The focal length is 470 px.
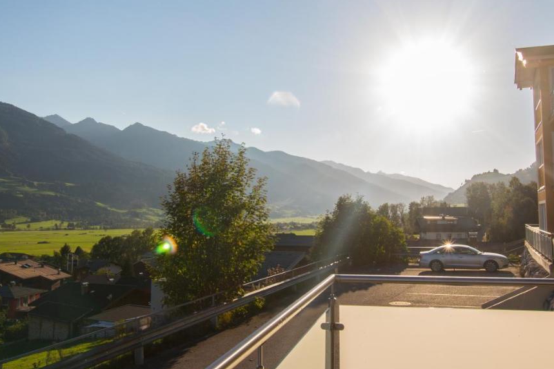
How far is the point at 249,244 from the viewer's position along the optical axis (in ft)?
47.6

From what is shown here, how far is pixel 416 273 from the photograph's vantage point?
940 inches

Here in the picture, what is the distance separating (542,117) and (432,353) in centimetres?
2255

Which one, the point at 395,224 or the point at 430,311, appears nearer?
the point at 430,311

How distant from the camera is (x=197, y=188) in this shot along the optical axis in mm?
14438

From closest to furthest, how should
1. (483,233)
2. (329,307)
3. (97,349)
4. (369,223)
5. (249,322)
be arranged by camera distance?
(329,307)
(97,349)
(249,322)
(369,223)
(483,233)

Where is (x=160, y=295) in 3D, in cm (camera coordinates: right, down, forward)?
(-906, 866, 3817)

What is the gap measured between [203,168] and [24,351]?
49886 mm

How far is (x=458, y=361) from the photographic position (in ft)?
10.5

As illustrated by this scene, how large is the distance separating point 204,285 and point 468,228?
195ft

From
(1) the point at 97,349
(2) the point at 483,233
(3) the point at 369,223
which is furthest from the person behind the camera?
(2) the point at 483,233

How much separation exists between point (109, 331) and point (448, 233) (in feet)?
195

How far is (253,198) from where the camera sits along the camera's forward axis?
49.1 ft

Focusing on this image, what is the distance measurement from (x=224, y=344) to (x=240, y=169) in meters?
5.52

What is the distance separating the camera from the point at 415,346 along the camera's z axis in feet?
10.6

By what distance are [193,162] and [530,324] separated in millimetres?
12730

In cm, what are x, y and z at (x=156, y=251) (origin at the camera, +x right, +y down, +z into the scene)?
(-347, 191, 1400)

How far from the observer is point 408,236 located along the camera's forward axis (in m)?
57.2

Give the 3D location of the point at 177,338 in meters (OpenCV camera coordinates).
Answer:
(-2.50, 3.86, 12.32)

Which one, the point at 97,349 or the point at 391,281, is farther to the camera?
the point at 97,349

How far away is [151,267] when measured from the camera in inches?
573

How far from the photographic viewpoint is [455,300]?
4833 millimetres

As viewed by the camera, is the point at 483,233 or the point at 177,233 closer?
the point at 177,233
